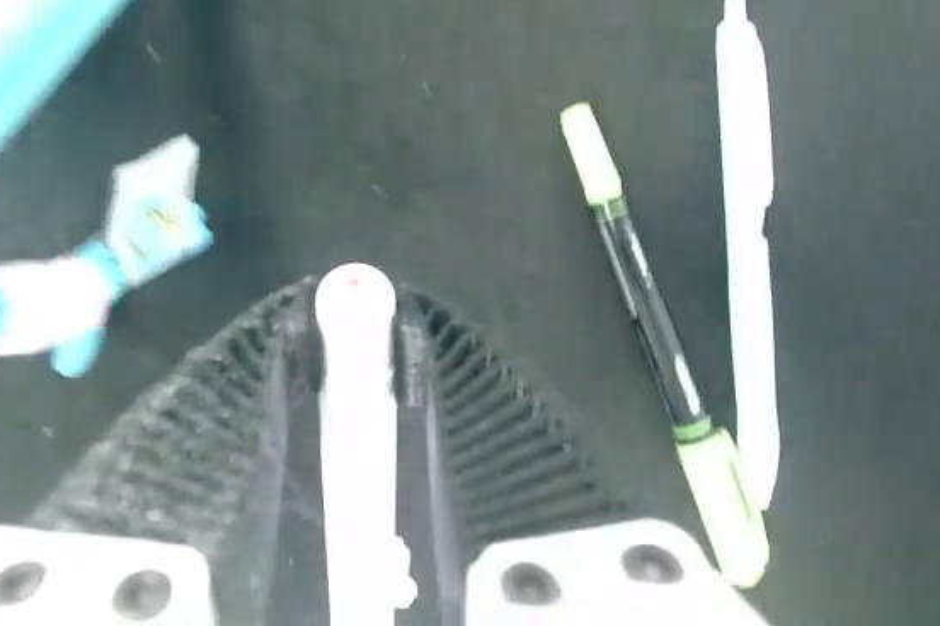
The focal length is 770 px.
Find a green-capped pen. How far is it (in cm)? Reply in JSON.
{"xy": [731, 516], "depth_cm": 21.7}
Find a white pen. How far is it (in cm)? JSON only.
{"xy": [739, 51], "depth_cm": 22.9}
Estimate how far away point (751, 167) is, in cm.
22.6
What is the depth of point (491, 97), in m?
0.228
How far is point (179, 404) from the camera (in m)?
0.100
